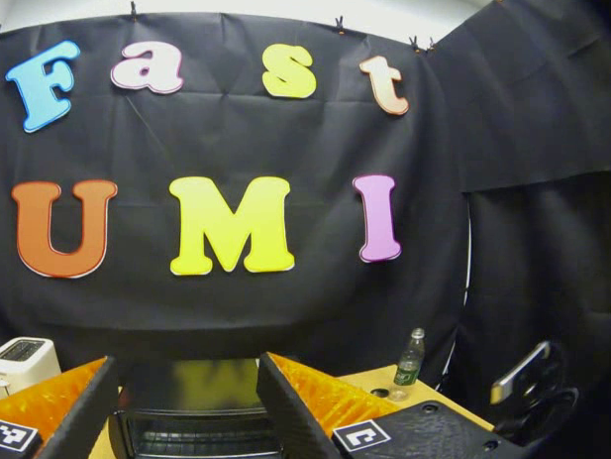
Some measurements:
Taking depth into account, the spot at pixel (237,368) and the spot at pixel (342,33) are 1241mm apart.
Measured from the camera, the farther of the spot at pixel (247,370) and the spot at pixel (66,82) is the spot at pixel (66,82).
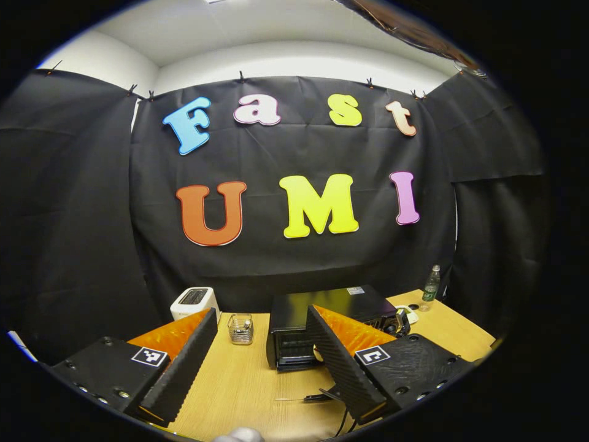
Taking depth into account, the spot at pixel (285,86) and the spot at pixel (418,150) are 787mm apart.
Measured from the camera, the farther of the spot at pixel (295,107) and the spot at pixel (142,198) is the spot at pixel (295,107).
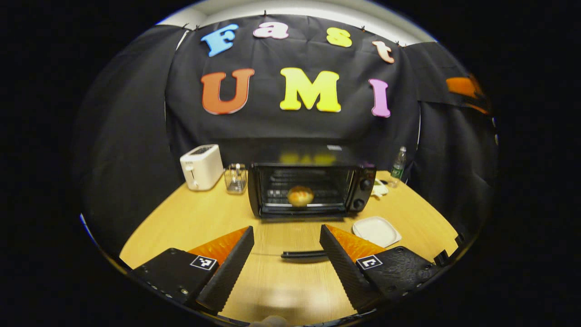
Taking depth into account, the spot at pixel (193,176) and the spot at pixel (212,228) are 256mm apart.
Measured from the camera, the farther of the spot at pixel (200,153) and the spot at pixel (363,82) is the spot at pixel (363,82).
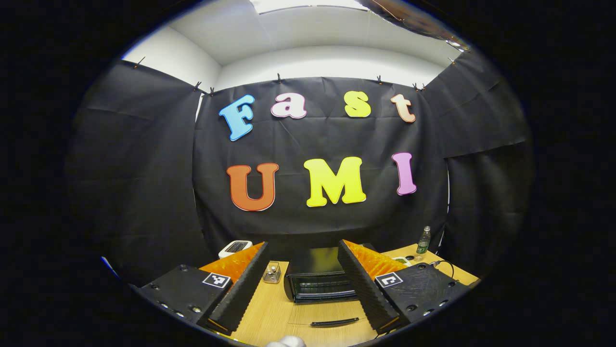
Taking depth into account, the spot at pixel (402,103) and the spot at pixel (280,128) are 870mm apart.
